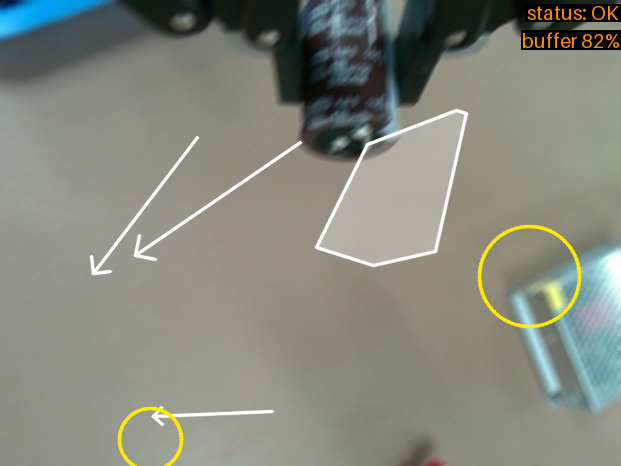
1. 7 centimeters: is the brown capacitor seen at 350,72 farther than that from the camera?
Yes
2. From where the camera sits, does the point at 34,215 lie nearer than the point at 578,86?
Yes
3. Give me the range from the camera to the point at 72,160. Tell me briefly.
I'd estimate 30.9 centimeters.
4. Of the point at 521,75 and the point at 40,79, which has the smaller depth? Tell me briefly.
The point at 40,79 is nearer the lens.
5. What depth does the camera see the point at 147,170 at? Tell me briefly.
Close to 32.1 centimeters.
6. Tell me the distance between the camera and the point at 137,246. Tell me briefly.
31.1 centimeters or so.
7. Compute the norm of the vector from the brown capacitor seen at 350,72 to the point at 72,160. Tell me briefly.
Around 23.5 centimeters.
